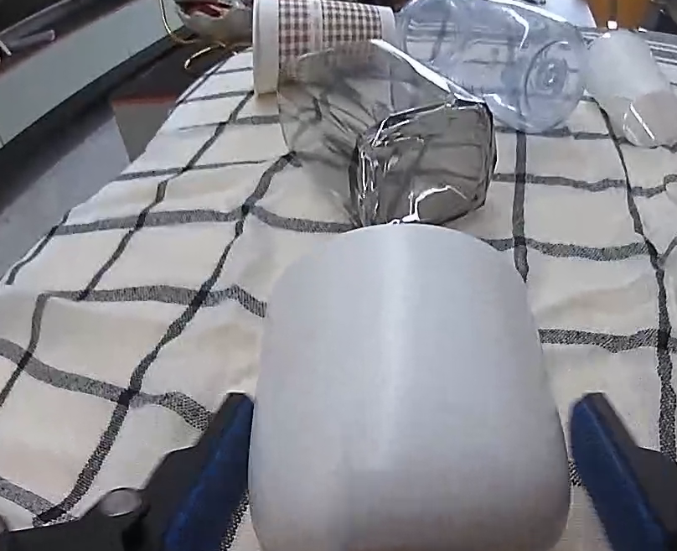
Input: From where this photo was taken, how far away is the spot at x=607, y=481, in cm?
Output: 8.0 centimetres
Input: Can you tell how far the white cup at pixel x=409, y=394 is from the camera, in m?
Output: 0.085 metres
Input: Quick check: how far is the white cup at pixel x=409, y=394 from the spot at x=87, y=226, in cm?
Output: 22.3 centimetres
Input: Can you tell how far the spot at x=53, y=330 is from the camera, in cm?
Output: 19.0 centimetres
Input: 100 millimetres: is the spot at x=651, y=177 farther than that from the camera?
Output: Yes
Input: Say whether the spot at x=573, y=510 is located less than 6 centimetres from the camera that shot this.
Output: No
